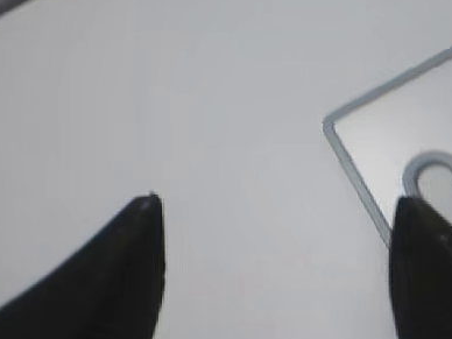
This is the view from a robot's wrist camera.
[request] L/R offset to the cutting board at (380, 134) from the tips, in millimeters? A rough figure will do. Positive means left.
[reply] -75
[request] how far till the fingertips are even with the cutting board at (380, 134)
Answer in millimeters. A rough figure will do.
[reply] 257
